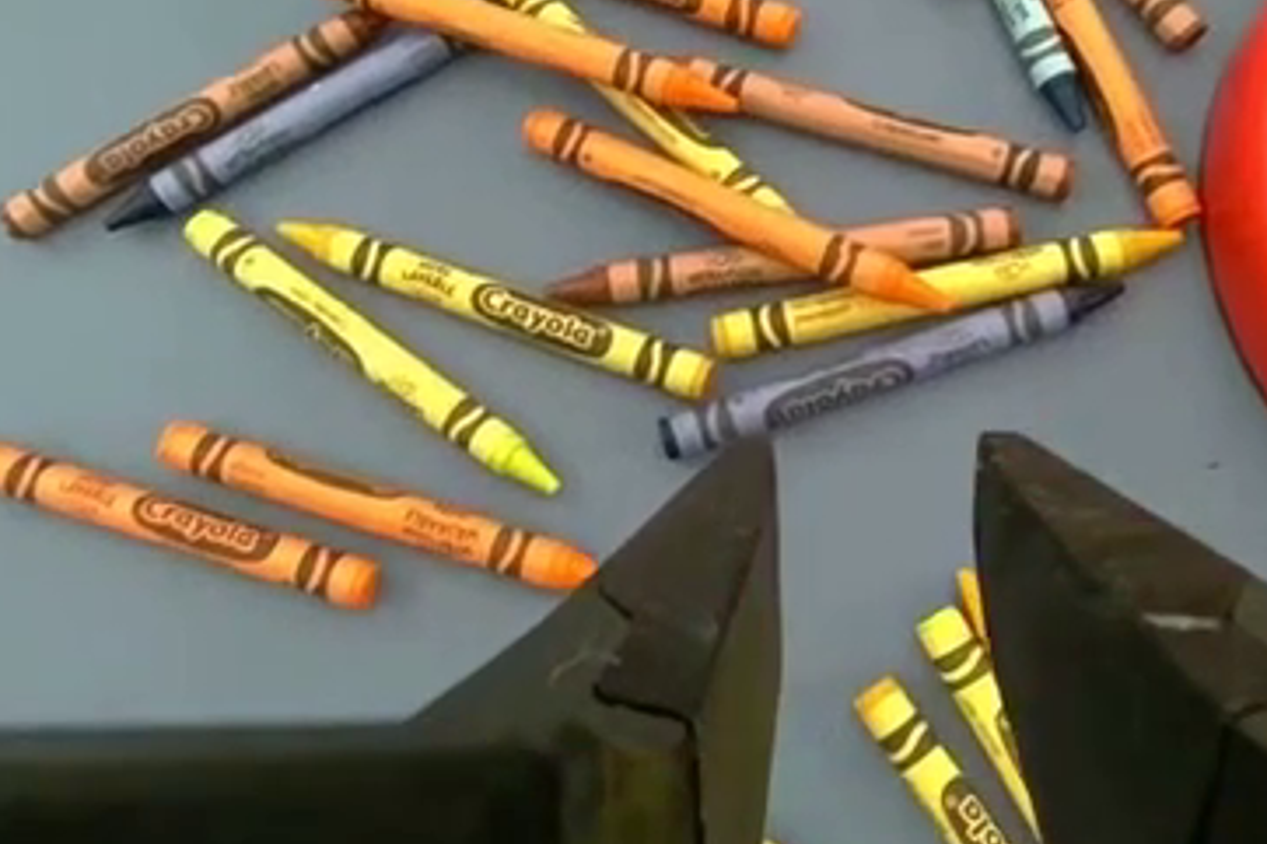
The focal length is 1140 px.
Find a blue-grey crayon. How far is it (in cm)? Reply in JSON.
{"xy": [894, 365], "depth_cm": 21.3}
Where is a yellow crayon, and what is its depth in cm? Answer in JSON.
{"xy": [358, 344], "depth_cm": 21.8}
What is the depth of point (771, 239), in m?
0.213
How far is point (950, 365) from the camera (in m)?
0.216
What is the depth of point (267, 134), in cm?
23.2
